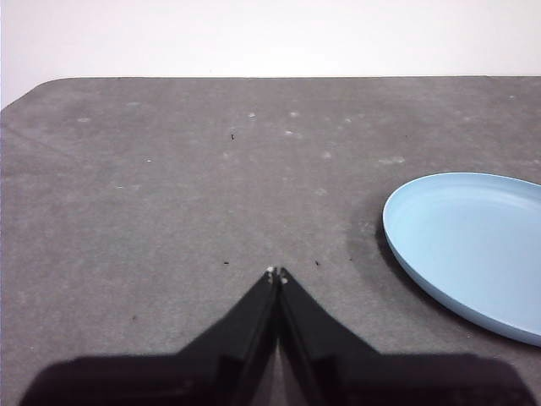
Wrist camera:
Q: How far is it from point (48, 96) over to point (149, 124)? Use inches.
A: It comes to 9.1 inches.
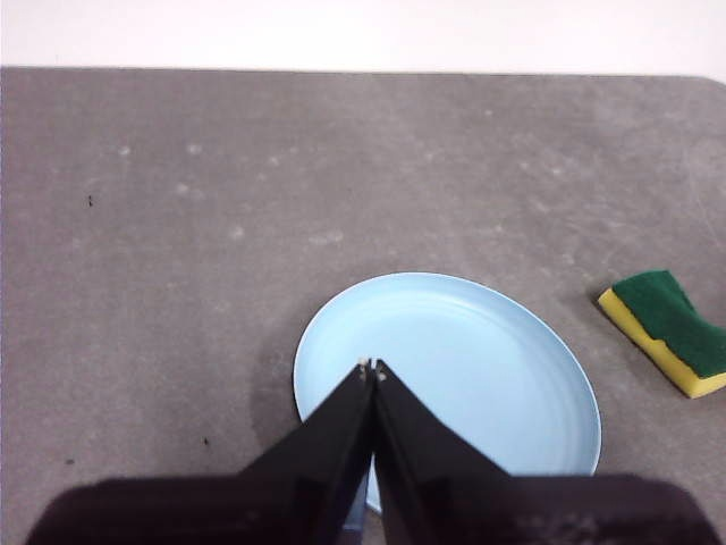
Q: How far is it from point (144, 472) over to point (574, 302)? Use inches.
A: It comes to 14.3 inches.
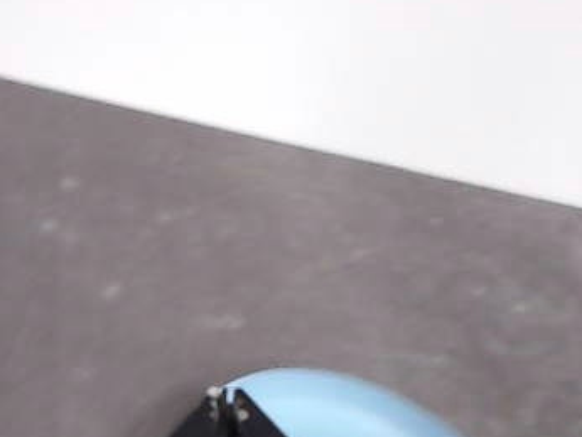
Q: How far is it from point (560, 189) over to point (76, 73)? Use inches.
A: It comes to 25.4 inches.
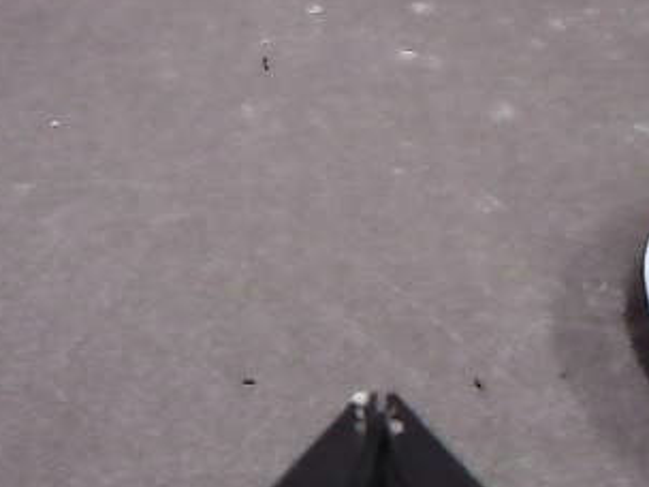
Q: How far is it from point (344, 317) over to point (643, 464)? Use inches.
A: It comes to 4.4 inches.
